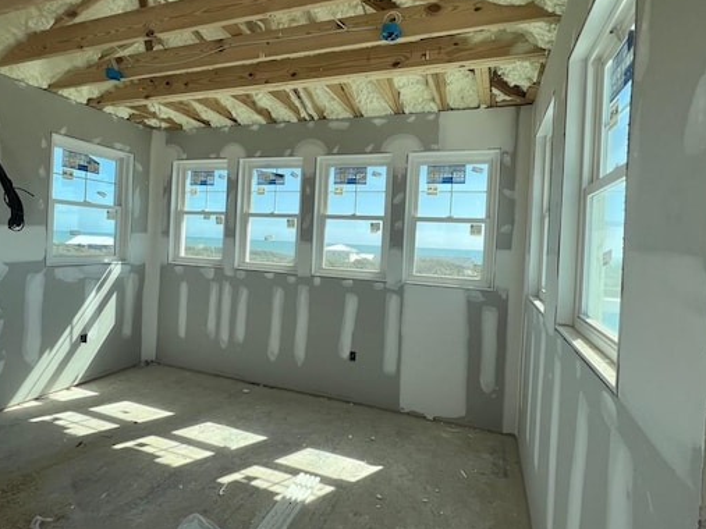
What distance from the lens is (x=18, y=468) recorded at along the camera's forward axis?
2.51 m

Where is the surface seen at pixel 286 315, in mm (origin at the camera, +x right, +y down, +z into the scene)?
(-715, 536, 4019)

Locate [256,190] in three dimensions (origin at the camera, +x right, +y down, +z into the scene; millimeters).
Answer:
(-1097, -868, 4207)

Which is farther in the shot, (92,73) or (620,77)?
(92,73)

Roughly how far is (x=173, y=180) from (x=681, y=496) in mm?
4956

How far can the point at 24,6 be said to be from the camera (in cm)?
207

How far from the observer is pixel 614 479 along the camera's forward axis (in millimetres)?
919

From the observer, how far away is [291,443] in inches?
115

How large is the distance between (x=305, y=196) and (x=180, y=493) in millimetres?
2670

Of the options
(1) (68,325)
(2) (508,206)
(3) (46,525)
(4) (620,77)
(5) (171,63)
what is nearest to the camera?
(4) (620,77)

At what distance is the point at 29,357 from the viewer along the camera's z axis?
352cm

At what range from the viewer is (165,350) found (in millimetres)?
4617

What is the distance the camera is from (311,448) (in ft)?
9.36

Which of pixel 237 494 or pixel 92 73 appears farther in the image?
pixel 92 73

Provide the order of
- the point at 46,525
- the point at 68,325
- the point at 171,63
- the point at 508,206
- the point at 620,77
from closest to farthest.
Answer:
the point at 620,77, the point at 46,525, the point at 171,63, the point at 508,206, the point at 68,325

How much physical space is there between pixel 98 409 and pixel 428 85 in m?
4.07

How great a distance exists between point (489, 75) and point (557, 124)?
119 centimetres

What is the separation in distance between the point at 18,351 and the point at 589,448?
4.39 m

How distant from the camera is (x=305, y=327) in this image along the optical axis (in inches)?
155

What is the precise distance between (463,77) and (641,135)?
2.49 meters

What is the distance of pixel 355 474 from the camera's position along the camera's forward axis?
2554 mm

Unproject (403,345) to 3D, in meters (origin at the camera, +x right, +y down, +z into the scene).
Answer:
(0.49, 0.77, 3.54)

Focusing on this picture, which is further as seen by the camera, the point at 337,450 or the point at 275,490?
the point at 337,450
